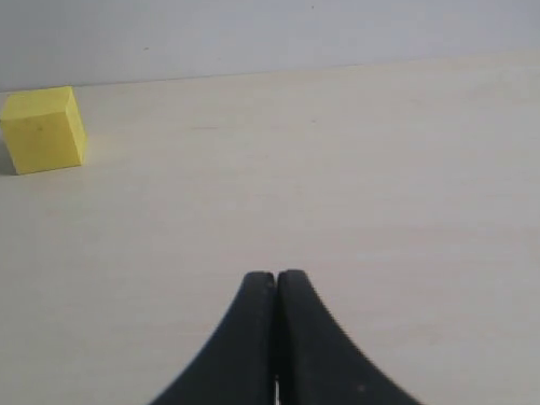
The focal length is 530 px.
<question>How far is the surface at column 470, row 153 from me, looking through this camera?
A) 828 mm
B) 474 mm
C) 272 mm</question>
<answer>B) 474 mm</answer>
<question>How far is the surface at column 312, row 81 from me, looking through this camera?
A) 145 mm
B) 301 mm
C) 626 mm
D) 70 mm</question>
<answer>C) 626 mm</answer>
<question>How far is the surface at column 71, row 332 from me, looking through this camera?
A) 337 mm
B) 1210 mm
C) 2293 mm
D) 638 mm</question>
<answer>A) 337 mm</answer>
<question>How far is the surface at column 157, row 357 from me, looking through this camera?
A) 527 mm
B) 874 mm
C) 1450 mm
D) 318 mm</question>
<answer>D) 318 mm</answer>
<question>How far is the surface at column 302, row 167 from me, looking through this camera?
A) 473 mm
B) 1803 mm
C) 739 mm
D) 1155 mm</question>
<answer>A) 473 mm</answer>
